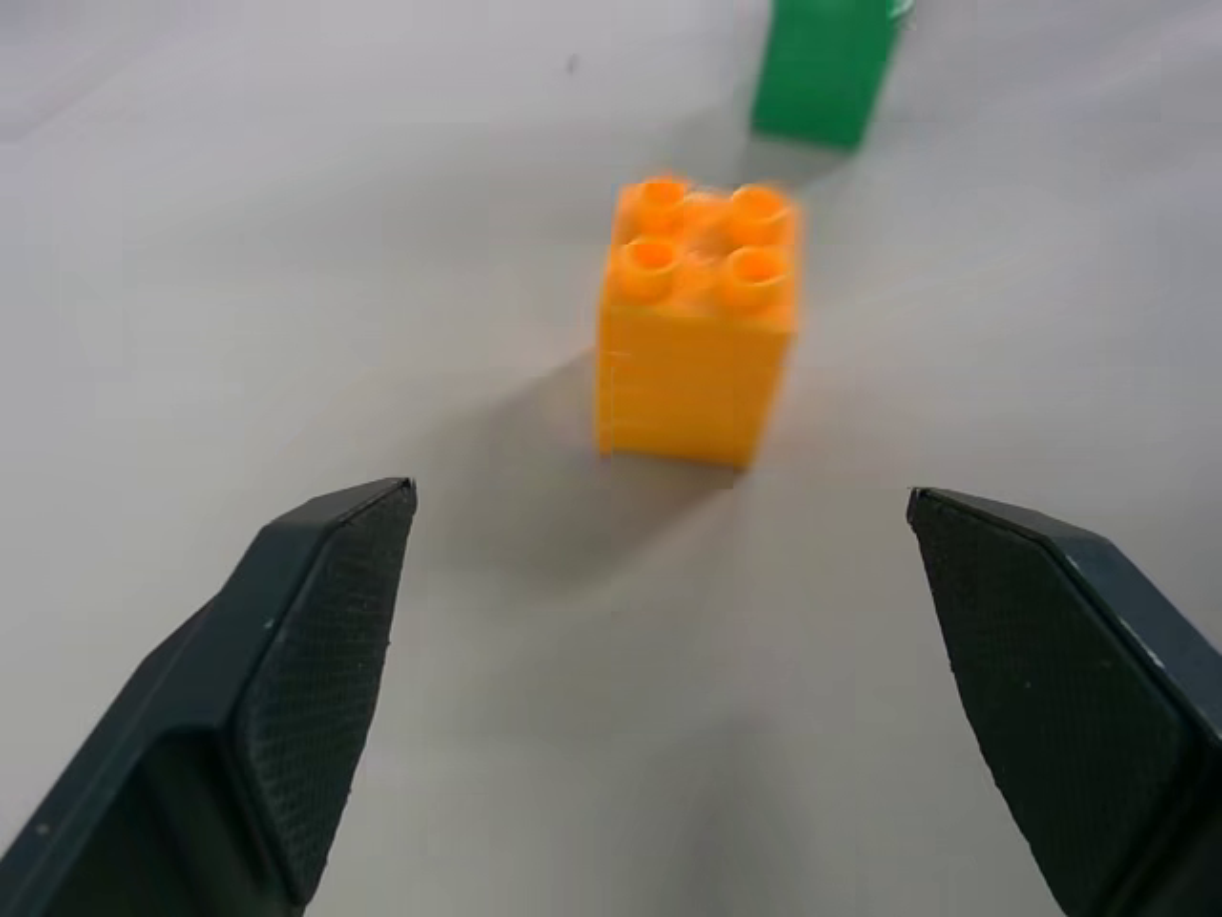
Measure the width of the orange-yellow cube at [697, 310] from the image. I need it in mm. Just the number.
30

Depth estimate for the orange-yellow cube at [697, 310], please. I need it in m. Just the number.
0.117

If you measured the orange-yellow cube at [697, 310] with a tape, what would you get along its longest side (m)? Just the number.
0.048

